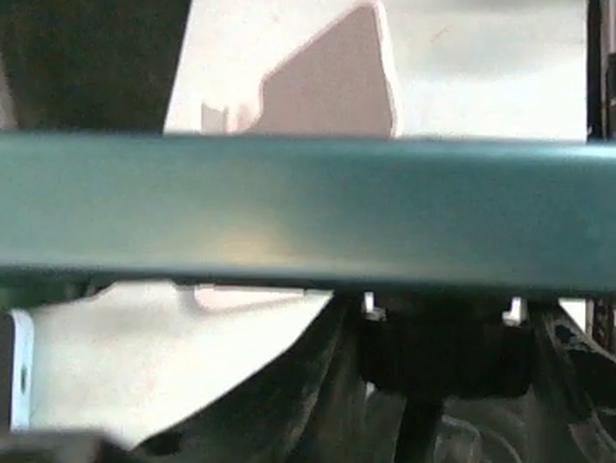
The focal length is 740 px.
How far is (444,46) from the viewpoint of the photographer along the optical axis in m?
0.390

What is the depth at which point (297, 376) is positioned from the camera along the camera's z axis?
3.86 inches

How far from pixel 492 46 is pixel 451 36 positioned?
0.077 feet

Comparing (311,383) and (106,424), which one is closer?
(311,383)

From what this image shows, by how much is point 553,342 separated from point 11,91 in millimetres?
75

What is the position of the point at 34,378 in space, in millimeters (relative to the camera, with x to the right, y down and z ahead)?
(-120, 66, 365)

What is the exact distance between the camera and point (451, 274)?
2.18 inches

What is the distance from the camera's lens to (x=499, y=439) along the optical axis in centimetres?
28.8

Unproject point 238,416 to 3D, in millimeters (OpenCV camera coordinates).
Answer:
(-7, 21, 86)

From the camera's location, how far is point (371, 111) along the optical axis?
257 millimetres

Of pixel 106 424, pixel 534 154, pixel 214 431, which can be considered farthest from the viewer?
pixel 106 424

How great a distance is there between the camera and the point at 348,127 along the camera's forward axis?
26.4cm

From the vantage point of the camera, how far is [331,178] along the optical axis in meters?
0.057

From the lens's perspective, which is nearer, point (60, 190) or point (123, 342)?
point (60, 190)

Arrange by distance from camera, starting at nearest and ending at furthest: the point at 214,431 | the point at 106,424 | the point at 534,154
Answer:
1. the point at 534,154
2. the point at 214,431
3. the point at 106,424

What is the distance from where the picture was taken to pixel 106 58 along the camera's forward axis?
0.099 meters

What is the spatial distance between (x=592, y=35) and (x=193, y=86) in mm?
219

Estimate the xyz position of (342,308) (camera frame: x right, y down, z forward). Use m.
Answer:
(0.006, 0.013, 0.127)

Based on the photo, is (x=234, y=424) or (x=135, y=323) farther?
(x=135, y=323)

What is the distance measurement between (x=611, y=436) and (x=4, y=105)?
72 millimetres

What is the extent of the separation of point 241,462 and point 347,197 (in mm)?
26

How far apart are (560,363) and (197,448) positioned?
0.159ft

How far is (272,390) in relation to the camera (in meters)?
0.094
